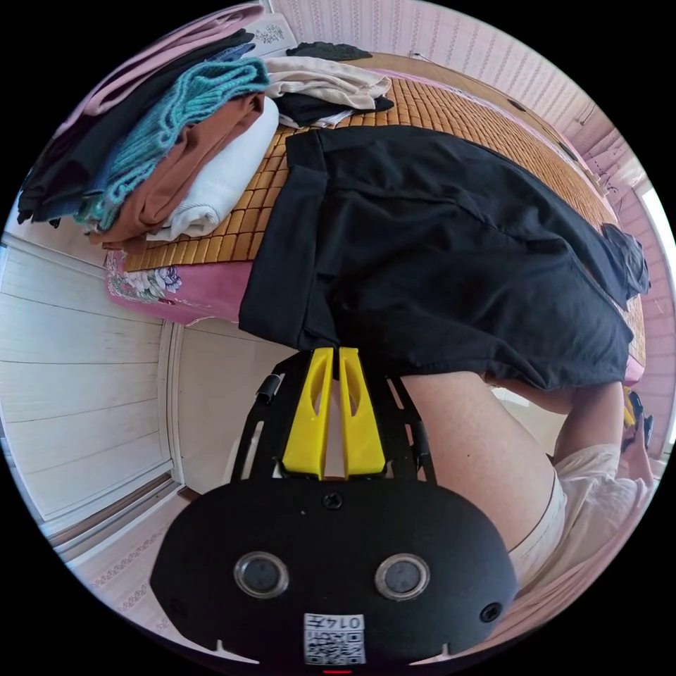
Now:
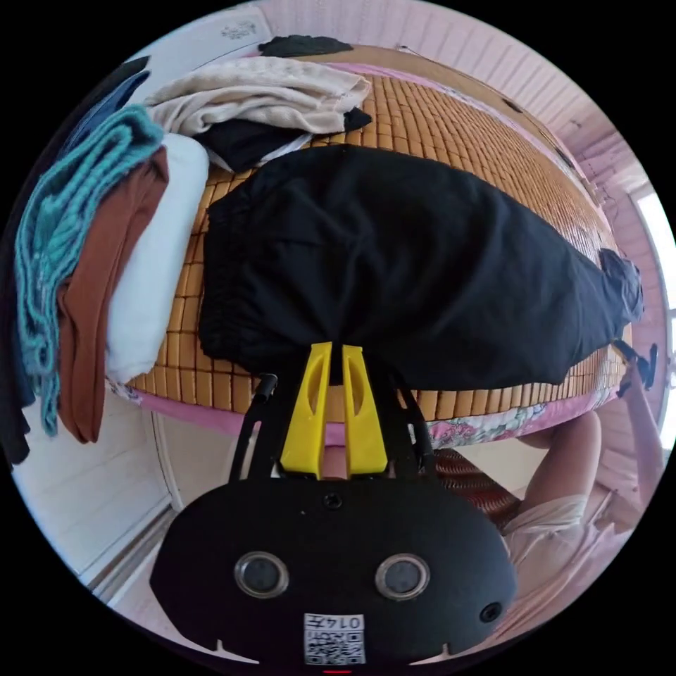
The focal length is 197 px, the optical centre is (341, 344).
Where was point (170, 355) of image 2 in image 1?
[230, 227]
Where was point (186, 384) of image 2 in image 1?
[241, 245]
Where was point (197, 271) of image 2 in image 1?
[267, 175]
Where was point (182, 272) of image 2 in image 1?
[254, 176]
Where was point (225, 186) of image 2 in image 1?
[290, 134]
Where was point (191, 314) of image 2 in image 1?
[258, 198]
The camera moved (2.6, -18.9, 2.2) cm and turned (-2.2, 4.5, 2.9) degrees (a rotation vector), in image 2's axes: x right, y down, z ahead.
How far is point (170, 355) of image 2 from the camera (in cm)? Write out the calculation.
In image 1: (230, 227)
Lens distortion: too large to triangulate
Depth by eye ≈ 19.5 cm
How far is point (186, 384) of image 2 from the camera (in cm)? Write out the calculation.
In image 1: (241, 245)
Lens distortion: too large to triangulate
Depth by eye ≈ 19.6 cm
